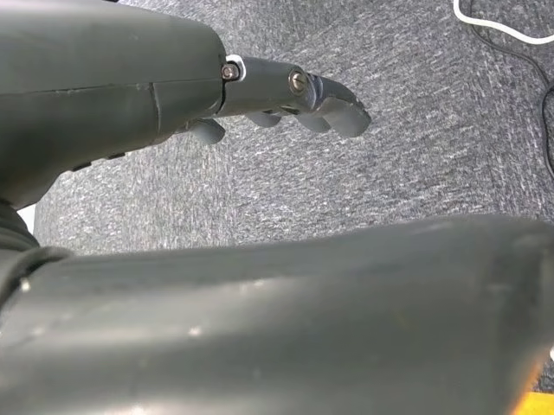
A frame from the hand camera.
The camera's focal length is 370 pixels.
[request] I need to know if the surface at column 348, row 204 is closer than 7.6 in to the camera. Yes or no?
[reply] No.
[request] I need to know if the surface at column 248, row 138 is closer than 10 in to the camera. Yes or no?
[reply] No.
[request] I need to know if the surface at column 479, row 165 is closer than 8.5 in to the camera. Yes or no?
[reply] No.
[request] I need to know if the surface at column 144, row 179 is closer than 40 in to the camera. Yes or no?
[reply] Yes.
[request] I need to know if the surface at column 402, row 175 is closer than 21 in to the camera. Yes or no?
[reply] Yes.
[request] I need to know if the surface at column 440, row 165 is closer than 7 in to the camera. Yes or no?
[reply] No.
